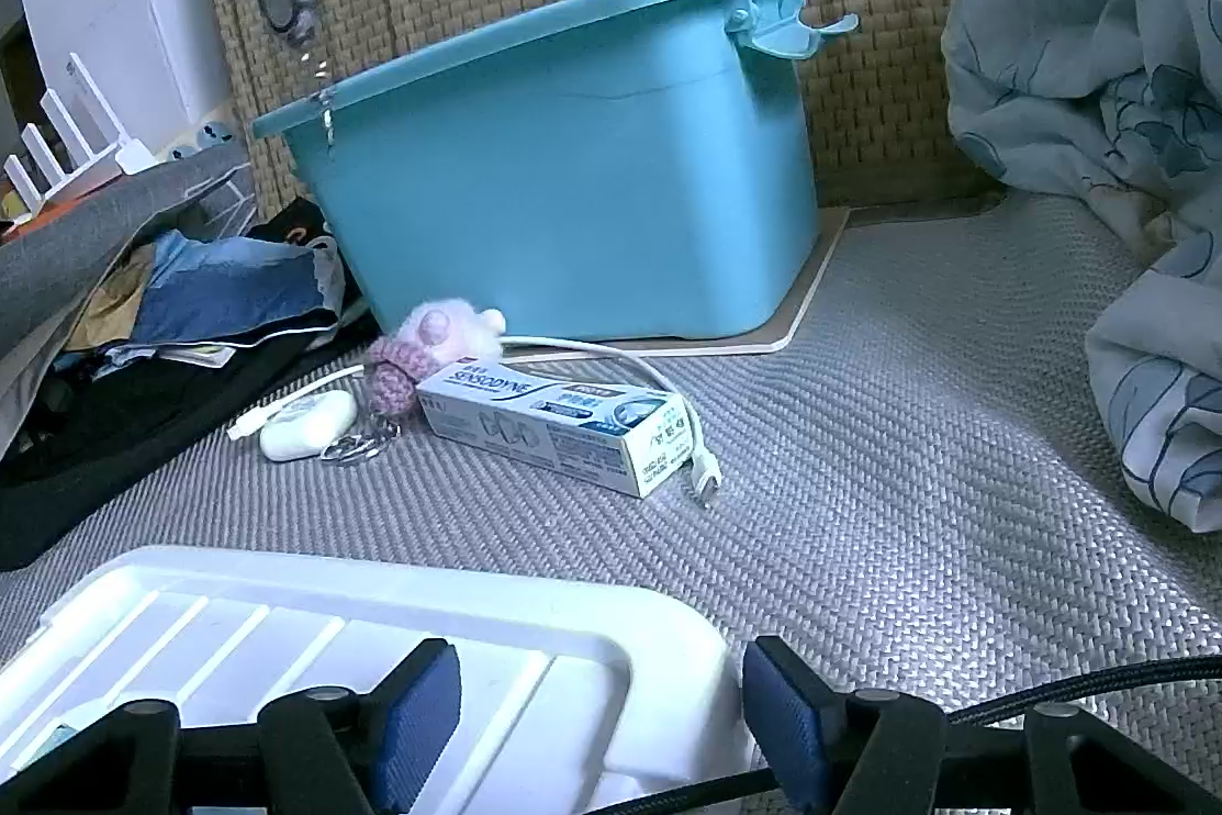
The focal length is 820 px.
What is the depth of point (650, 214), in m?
0.32
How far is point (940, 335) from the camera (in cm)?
29.5
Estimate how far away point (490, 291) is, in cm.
38.1
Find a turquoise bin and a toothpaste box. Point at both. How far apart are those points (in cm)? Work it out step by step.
Turquoise bin: pixel (595, 164), depth: about 31.4 cm
Toothpaste box: pixel (619, 436), depth: about 25.2 cm
Offset in the image plane: about 11.3 cm
Depth offset = 31.4 - 25.2 = 6.2 cm
Straight-line distance = sqrt(offset in the image plane^2 + depth offset^2) = sqrt(11.3^2 + 6.2^2) = 12.9 cm
